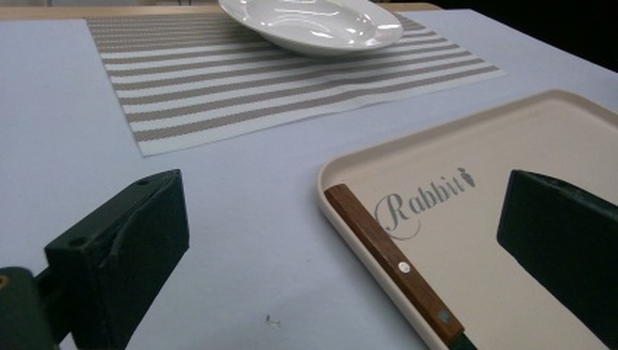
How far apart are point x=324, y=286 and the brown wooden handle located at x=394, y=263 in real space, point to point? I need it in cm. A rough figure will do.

Looks like 4 cm.

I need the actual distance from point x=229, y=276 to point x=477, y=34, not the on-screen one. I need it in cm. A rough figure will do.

57 cm or so.

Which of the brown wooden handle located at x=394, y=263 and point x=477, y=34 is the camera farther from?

Point x=477, y=34 is further.

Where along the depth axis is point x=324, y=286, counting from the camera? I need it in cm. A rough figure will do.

About 16 cm from the camera.

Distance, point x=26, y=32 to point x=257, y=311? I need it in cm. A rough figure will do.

I'd say 33 cm.

